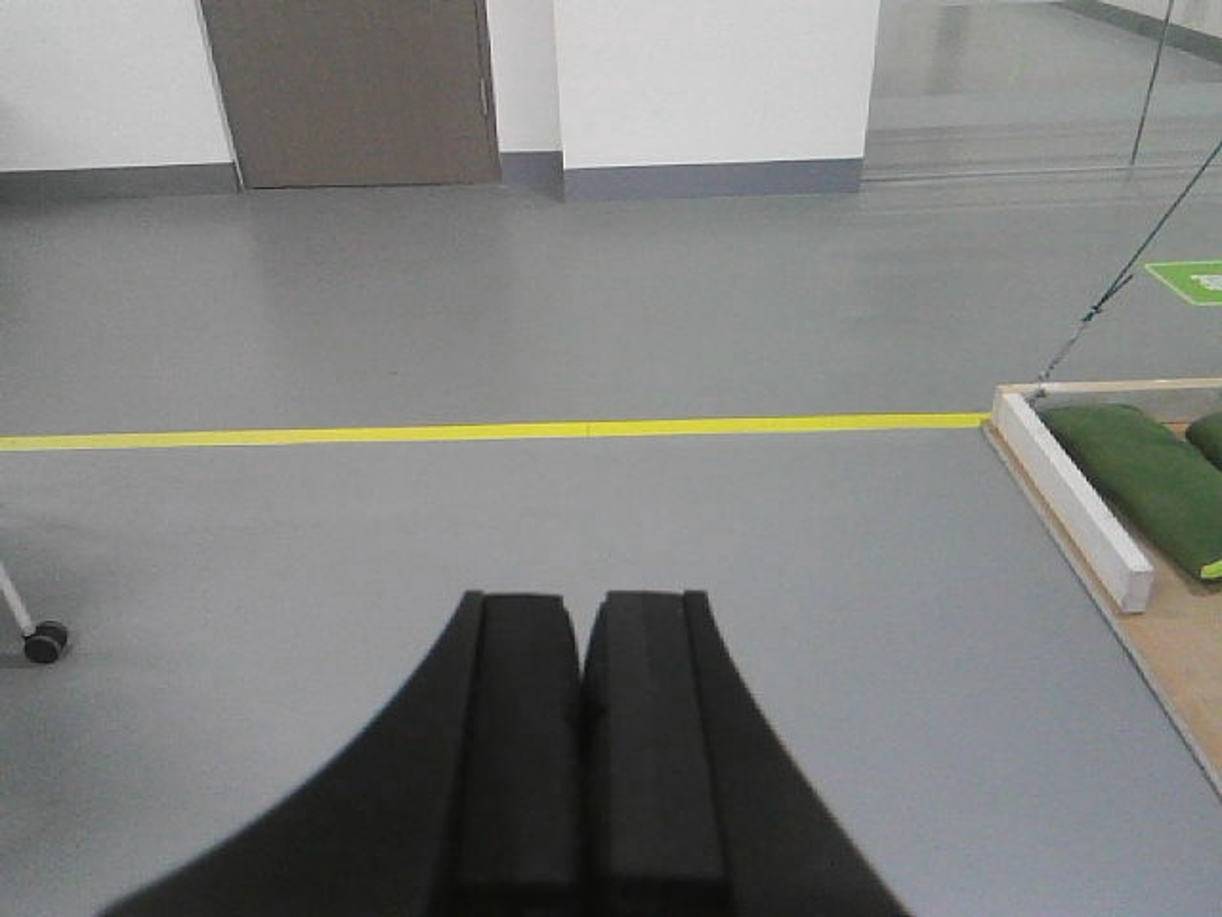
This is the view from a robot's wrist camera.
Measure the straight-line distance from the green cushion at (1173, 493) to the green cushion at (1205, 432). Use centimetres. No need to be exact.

28 cm.

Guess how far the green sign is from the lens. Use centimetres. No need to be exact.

229 cm.

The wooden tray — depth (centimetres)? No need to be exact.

130 cm.

